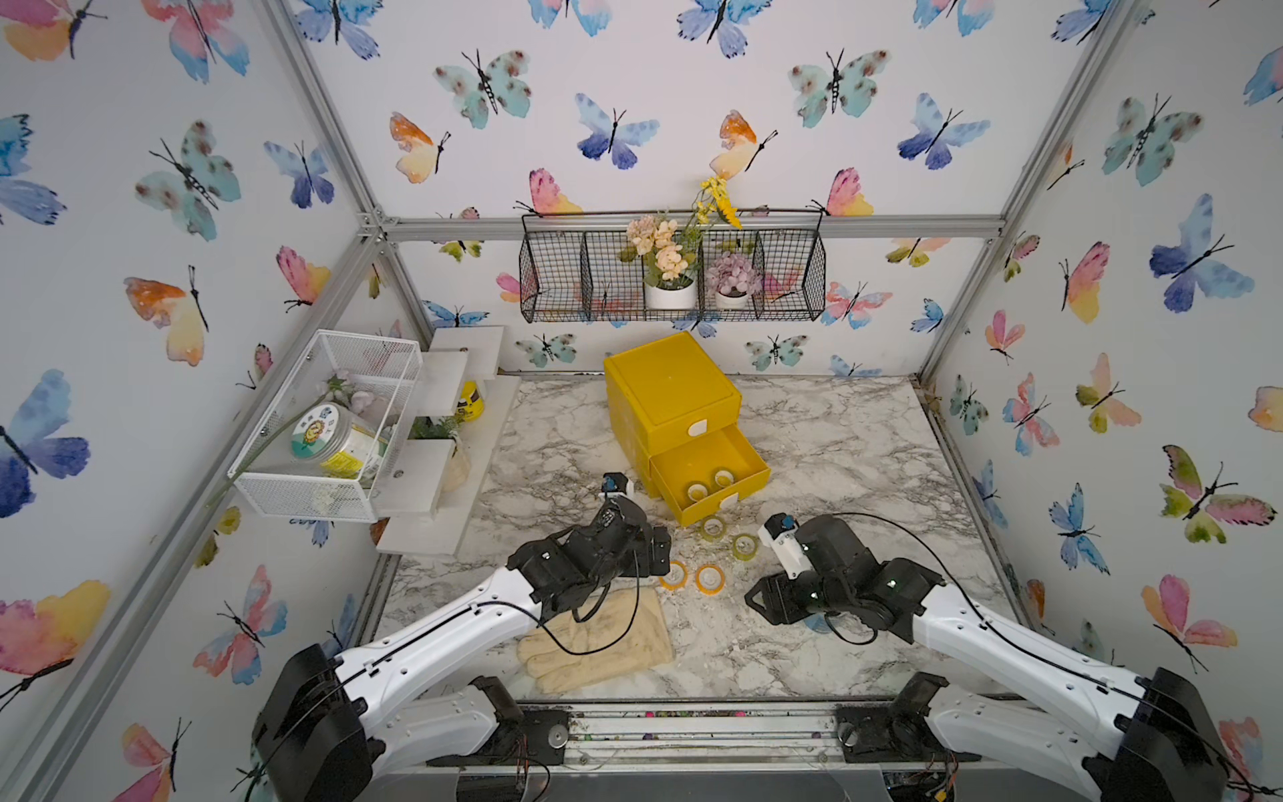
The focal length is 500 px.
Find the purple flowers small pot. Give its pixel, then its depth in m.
(732, 277), 0.887 m
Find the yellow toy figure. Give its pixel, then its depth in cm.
(473, 406), 109.5 cm
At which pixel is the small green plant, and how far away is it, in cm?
(421, 428), 97.5 cm
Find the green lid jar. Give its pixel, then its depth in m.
(325, 429), 0.643 m
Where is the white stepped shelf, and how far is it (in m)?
(432, 493), 0.840 m
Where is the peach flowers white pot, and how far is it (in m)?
(665, 248), 0.819 m
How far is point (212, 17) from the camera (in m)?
0.638
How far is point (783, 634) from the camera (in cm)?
85.3
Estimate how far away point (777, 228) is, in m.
0.943
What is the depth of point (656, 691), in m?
0.801
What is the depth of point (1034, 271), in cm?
92.6
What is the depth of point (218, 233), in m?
0.659
